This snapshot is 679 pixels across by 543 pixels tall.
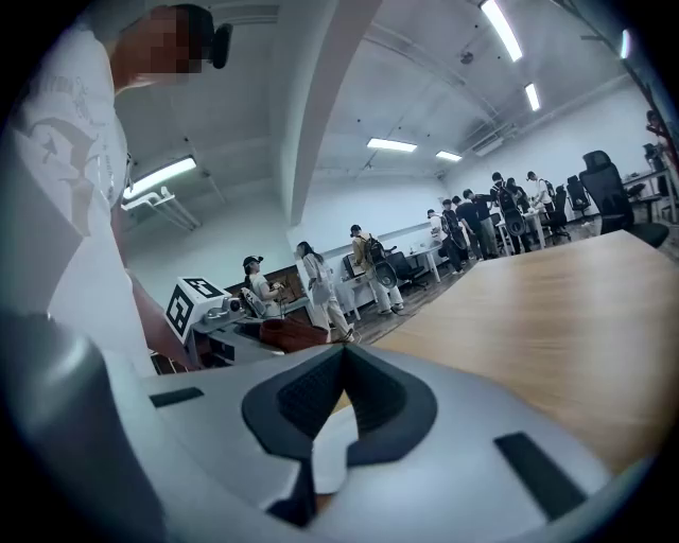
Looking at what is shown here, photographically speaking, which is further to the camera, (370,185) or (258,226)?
(370,185)

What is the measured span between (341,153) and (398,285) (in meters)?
2.748

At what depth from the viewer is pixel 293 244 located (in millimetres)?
2481

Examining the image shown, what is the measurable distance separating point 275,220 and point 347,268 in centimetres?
153.1

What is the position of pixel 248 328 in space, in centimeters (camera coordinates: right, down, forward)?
(-13.7, 8.6, 20.3)

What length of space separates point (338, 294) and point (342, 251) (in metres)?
0.778

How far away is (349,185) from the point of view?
120.66 inches

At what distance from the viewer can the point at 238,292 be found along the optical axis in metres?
2.298

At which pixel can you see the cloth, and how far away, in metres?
(293,333), 0.176 metres

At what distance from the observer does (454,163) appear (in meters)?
3.496

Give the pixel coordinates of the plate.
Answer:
[331,444]

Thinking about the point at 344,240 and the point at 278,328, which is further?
the point at 344,240

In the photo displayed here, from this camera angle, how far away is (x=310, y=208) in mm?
2778

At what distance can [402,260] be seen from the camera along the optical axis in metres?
3.123

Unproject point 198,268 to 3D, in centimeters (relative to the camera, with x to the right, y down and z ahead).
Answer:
(-241.5, 0.1, 212.0)

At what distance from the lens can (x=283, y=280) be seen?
2530mm

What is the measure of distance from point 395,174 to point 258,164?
3.016m

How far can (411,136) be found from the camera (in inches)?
95.92

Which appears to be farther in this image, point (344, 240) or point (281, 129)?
point (344, 240)
